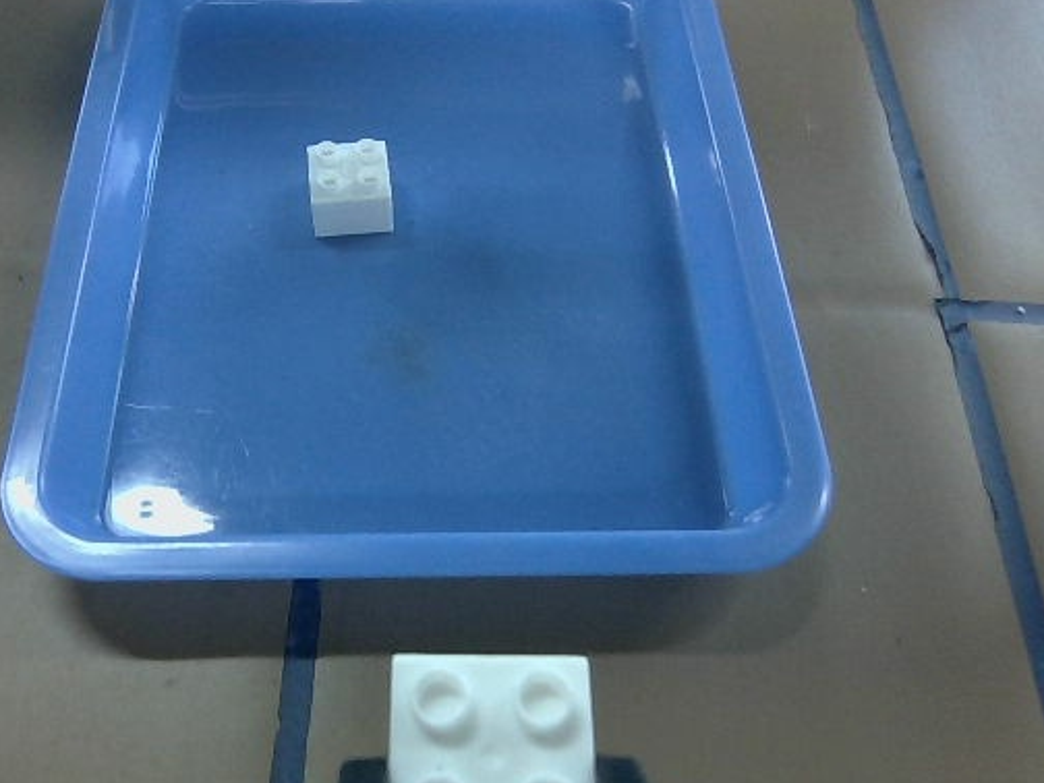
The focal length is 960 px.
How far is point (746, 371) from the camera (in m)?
0.334
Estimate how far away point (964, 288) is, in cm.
37.8
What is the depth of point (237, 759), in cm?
29.1
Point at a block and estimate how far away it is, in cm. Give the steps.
Location: (489, 752)
Edges: (388, 762), (593, 762)
Size in the image = 593 - 388 = 205 px
Physical size ~ 3.1 cm
Depth = focal length * physical size / size in the image = 960 * 3.1 / 205 = 14.5 cm
